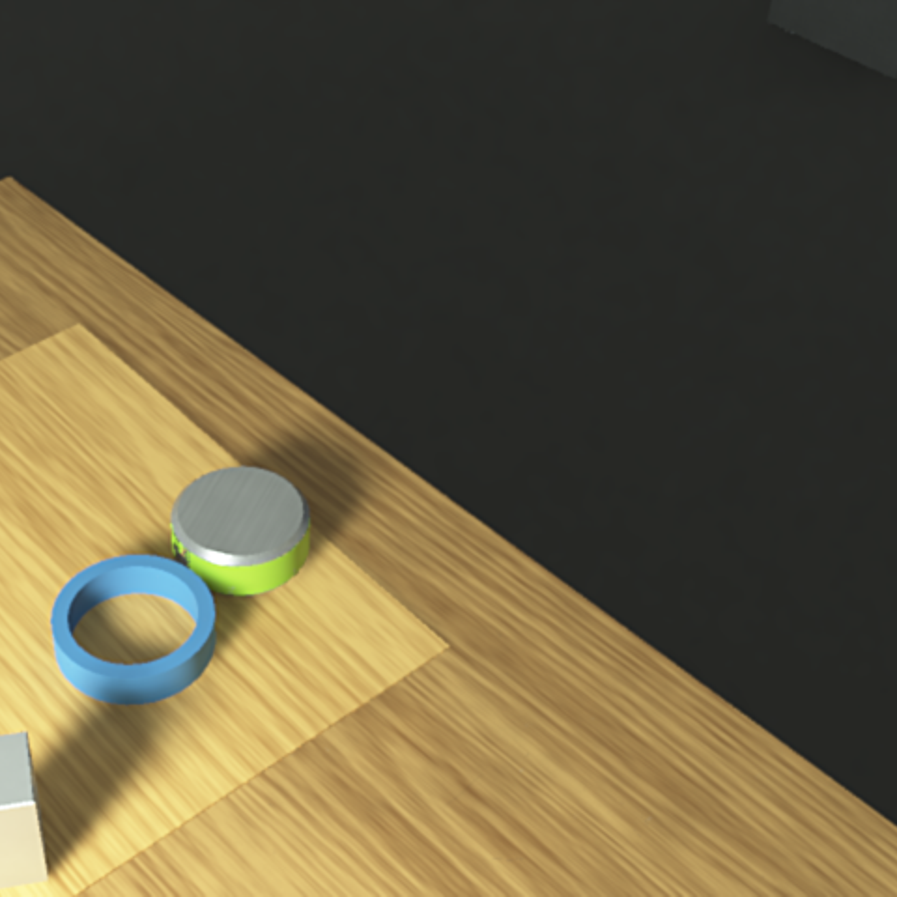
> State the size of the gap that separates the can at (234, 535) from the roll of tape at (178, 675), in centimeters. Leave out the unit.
0.7
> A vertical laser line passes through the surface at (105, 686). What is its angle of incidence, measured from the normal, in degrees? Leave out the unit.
90
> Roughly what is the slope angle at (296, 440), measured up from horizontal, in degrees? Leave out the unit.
0
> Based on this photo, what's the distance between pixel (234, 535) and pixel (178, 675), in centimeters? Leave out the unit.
9.9
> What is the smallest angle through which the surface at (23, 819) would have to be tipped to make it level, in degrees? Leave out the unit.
90
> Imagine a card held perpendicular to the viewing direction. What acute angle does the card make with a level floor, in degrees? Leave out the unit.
47
